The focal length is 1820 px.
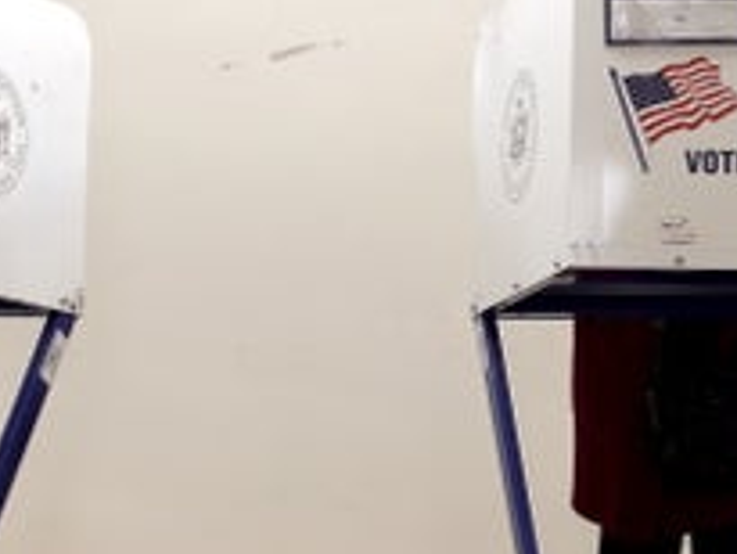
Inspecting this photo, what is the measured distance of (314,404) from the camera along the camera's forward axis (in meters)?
3.51

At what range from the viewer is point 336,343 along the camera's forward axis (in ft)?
11.5

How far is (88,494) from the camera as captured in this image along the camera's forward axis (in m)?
3.54

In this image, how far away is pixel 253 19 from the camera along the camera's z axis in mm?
3555

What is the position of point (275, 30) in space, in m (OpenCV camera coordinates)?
(-0.17, -0.47, 3.55)

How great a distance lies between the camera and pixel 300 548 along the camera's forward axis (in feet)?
11.5

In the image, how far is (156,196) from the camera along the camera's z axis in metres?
3.56

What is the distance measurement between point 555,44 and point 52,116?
793 millimetres

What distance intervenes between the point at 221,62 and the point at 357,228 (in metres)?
0.41

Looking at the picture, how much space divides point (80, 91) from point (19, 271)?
29 cm

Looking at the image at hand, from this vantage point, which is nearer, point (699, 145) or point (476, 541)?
point (699, 145)

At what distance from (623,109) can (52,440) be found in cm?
181

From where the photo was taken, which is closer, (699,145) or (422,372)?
(699,145)

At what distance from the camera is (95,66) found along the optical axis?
358 centimetres

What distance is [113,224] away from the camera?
3.57m

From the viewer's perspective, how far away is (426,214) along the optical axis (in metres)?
3.49

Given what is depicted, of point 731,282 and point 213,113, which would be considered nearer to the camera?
point 731,282

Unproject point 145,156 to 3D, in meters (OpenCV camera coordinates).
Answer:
(-0.42, -0.23, 3.57)

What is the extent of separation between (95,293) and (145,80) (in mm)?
413

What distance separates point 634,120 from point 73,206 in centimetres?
92

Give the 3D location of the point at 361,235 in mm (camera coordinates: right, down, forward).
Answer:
(-11, -79, 3512)
